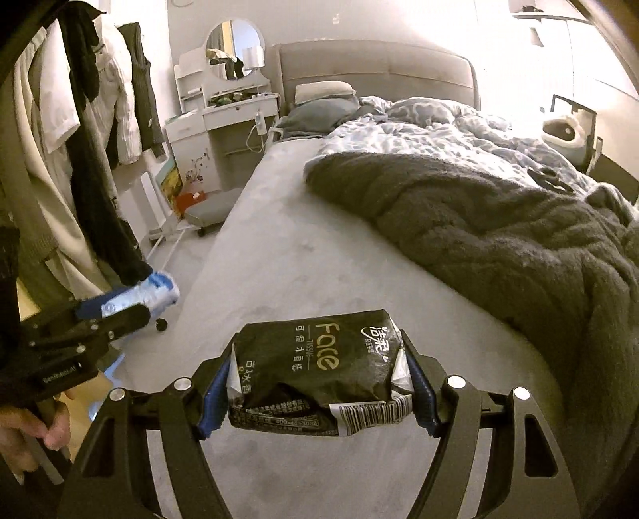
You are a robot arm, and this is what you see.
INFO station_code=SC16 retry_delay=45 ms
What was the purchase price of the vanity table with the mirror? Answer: The photo cannot show that.
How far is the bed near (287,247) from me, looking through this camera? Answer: Around 14.2 inches.
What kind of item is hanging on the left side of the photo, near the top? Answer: Clothes are hanging there.
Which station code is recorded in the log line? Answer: The recorded station code is SC16.
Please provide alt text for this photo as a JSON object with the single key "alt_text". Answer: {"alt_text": "A gripper holds a dark packet in front of an unmade bed in a bedroom, with clothes and a white vanity table to the left."}
